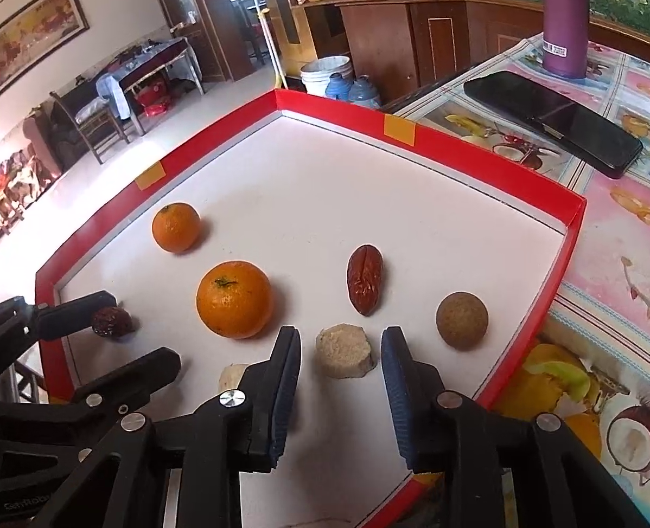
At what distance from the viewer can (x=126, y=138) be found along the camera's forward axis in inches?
109.53

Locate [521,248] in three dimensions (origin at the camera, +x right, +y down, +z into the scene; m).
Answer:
(0.101, -0.007, 0.152)

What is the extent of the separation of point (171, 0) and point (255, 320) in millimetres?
5005

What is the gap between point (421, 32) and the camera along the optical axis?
3.597 ft

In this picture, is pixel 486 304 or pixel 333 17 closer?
pixel 486 304

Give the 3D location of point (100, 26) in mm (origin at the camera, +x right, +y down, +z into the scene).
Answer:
(-3005, -3053, 2780)

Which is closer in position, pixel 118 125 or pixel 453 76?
pixel 453 76

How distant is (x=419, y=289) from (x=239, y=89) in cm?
331.2

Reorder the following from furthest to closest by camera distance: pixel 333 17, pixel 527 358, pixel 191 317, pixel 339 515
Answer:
1. pixel 333 17
2. pixel 191 317
3. pixel 527 358
4. pixel 339 515

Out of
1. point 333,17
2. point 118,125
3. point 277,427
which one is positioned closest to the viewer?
point 277,427

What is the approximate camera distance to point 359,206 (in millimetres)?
192

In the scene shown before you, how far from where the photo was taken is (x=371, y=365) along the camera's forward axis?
13.2 centimetres

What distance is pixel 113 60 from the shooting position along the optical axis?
317.6cm

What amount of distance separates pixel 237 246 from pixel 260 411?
5.09 inches

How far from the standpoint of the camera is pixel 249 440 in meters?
0.068

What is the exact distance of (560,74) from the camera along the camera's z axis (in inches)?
11.26

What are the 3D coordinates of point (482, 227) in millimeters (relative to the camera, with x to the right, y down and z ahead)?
(85, -19, 165)

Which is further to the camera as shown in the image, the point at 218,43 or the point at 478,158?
the point at 218,43

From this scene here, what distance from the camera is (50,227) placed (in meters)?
2.206

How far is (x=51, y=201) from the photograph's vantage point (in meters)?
2.601

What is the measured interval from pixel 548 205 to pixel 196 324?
0.197 meters

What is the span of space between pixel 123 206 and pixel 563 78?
0.484 metres

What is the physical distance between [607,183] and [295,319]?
0.228 metres
